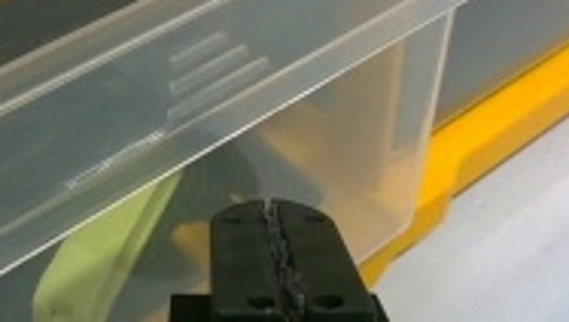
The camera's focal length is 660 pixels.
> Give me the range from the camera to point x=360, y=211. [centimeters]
15.7 cm.
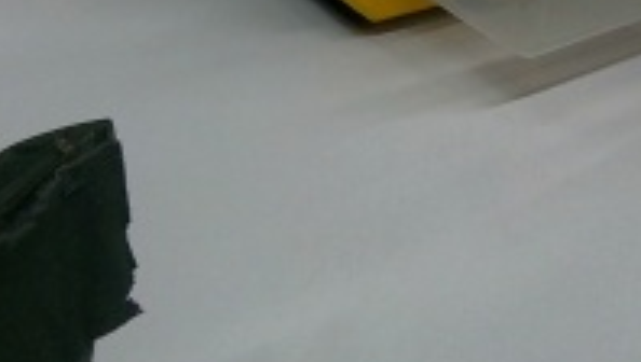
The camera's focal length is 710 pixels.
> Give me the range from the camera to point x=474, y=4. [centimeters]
25.7 cm.
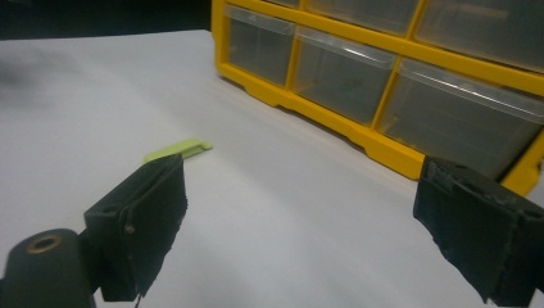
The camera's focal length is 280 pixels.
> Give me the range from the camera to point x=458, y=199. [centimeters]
7.5 cm.
